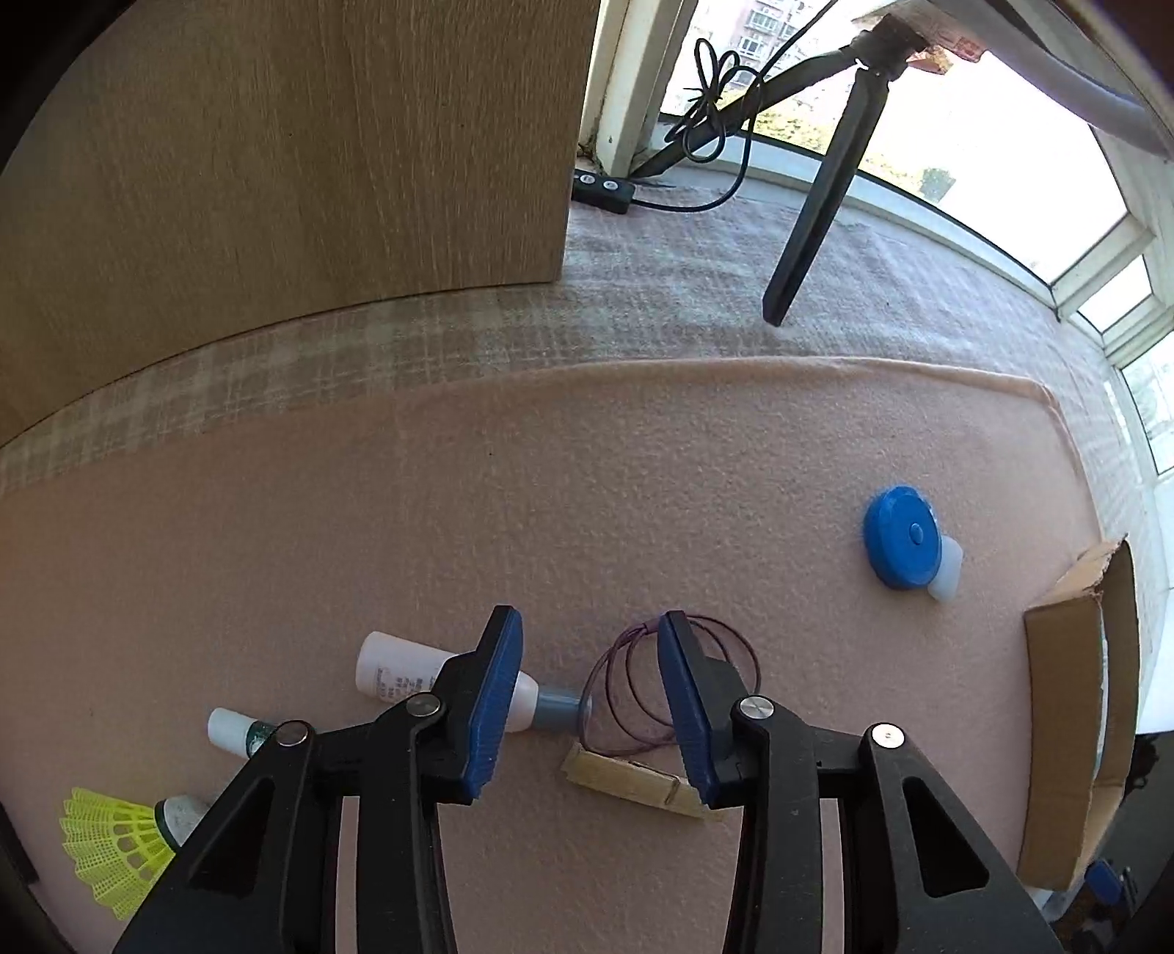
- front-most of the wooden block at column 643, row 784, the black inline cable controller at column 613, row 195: The wooden block
